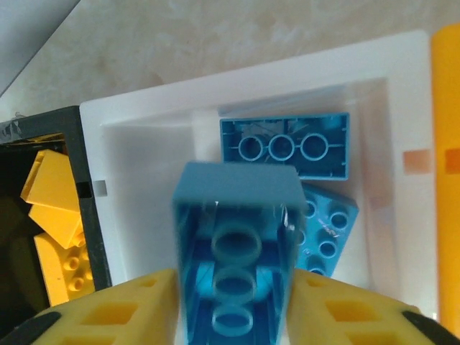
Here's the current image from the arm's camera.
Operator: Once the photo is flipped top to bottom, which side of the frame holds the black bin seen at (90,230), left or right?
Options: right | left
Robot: left
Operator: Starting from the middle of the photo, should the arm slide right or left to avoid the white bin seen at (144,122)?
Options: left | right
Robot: right
